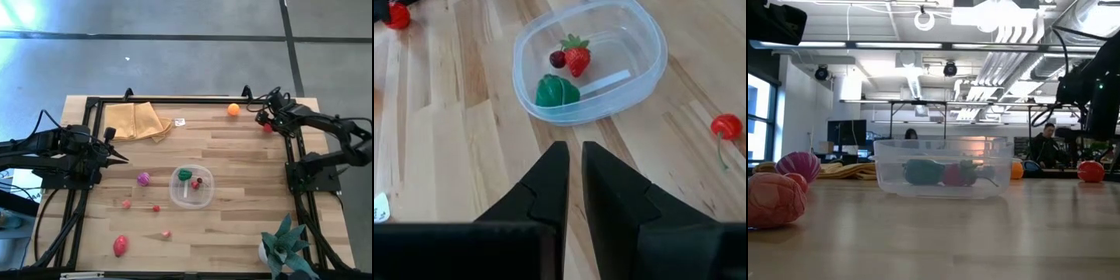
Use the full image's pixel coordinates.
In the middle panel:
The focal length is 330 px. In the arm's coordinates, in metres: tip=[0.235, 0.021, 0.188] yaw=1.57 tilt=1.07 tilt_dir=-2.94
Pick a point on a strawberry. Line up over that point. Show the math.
Strawberry: pixel (576, 56)
Where the gripper would land: (651, 278)
Gap right in the image ≈ -0.040 m
Gap up in the image ≈ 0.235 m
Image right, in the arm's axes = (cos(yaw), sin(yaw)) = (cos(1.57), sin(1.57)) = (0.001, 1.000)
Image up, in the arm's axes = (-sin(yaw), cos(yaw)) = (-1.000, 0.001)
Move = gap right * image right + gap up * image up = -0.040 * (0.001, 1.000) + 0.235 * (-1.000, 0.001) = (-0.235, -0.040) m
Goal = tip + move = (0.235, 0.021) + (-0.235, -0.040) = (0.000, -0.019) m
Distance to move = sqrt((-0.235)^2 + (-0.040)^2) = 0.238 m
Already lined up (within 0.02 m)? 0.238 >= 0.02, so no
